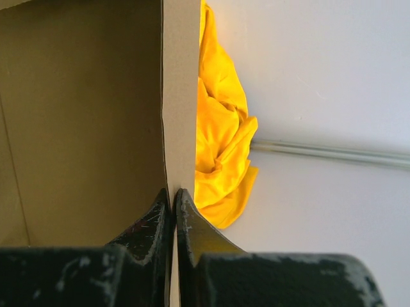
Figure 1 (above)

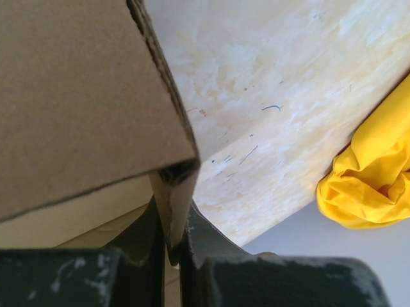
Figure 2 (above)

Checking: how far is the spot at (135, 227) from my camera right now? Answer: 8.9 cm
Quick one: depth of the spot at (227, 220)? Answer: 37.3 cm
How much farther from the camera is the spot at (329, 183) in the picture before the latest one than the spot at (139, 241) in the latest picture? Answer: 69.1 cm
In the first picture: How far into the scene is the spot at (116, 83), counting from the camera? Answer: 16.9 cm
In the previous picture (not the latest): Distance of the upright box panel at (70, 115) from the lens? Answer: 19.0 cm
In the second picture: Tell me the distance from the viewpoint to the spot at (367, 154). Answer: 33.3 cm
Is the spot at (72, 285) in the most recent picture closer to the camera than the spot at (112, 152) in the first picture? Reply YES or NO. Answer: YES
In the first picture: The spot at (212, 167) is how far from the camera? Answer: 61.7 cm
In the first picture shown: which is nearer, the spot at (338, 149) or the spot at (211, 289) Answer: the spot at (211, 289)
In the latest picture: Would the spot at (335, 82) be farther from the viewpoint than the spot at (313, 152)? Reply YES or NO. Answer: NO
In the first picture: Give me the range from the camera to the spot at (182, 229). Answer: 9.0 cm
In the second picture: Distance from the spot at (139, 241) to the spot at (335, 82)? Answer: 19.6 cm
